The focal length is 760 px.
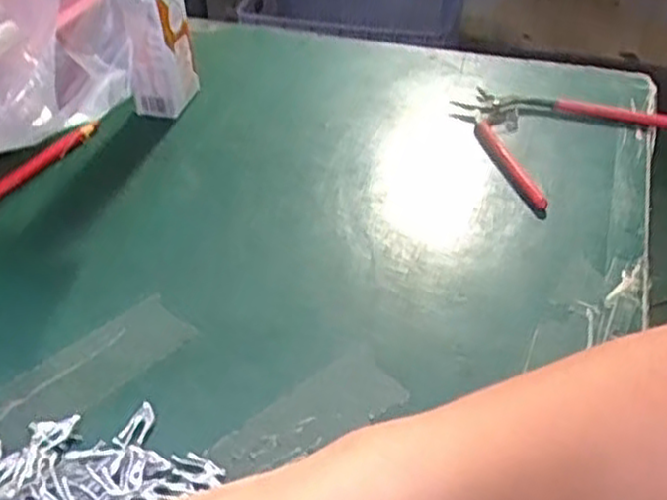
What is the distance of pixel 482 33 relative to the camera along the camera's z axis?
2.24 meters

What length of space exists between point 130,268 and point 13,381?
96mm

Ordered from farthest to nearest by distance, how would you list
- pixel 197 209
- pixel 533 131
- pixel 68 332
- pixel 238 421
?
1. pixel 533 131
2. pixel 197 209
3. pixel 68 332
4. pixel 238 421

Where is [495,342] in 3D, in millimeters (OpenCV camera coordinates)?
(90, 51, 423)

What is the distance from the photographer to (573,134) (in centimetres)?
57.9

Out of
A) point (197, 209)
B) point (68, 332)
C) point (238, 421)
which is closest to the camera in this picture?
point (238, 421)

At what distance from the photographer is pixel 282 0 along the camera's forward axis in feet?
5.82

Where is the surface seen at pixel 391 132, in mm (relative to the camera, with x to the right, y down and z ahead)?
(44, -88, 570)

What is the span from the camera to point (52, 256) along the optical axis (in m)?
0.47

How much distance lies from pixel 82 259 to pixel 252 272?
10.4 centimetres

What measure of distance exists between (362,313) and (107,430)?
152 millimetres

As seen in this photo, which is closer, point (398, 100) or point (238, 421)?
point (238, 421)

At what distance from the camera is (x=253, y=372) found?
40.5 centimetres

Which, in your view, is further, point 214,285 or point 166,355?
point 214,285

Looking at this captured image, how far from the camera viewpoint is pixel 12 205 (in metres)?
0.51

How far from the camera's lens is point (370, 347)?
16.49 inches

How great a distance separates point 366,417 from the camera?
381 mm

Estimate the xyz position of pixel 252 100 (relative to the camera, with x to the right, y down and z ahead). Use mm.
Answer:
(-63, -117, 597)

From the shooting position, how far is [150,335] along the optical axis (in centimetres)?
42.3

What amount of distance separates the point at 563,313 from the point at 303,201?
185 mm

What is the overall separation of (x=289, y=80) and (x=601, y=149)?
249 millimetres

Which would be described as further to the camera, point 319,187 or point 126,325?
point 319,187

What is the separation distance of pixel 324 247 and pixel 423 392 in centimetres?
12.5
